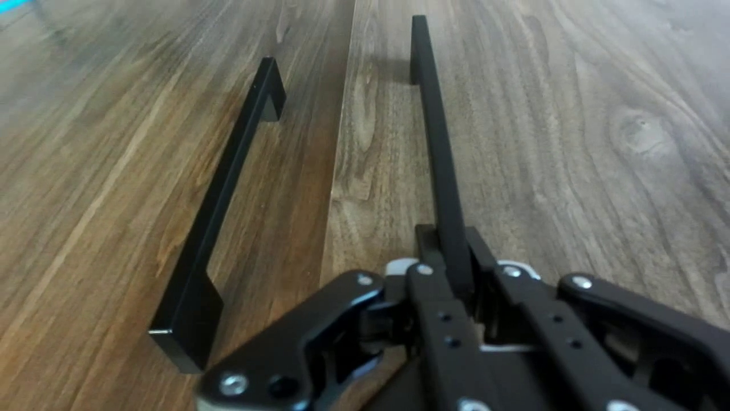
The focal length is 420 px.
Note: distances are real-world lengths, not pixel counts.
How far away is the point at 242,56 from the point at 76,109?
0.477ft

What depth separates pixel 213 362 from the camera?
0.182m

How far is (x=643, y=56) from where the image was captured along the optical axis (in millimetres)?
327

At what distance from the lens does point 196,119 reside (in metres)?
0.321

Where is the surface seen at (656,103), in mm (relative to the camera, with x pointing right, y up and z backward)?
(194, 70, -283)

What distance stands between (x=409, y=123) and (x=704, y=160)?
175mm

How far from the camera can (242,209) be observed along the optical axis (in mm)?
247

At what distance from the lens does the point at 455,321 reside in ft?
0.314

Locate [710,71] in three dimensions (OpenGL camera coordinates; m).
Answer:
(0.249, 0.098, -0.305)

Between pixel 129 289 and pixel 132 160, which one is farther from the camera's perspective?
pixel 132 160

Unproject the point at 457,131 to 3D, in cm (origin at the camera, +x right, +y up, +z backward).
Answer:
(6.0, 5.1, -28.0)

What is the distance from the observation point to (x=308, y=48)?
39.2 centimetres

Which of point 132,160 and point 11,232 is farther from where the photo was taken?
point 132,160

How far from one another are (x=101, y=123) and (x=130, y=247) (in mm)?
151

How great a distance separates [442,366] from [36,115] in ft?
1.349

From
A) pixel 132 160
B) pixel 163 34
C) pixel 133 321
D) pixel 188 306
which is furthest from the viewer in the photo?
pixel 163 34

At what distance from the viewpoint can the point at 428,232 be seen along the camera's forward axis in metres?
0.158

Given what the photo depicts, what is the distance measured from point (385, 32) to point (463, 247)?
0.311 metres

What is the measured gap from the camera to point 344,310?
0.349 ft

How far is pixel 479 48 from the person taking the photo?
1.170 ft

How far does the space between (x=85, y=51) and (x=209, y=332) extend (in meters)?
0.396

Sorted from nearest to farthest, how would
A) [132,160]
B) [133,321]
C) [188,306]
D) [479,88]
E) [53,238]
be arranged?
[188,306], [133,321], [53,238], [132,160], [479,88]

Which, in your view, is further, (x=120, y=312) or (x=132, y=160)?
(x=132, y=160)
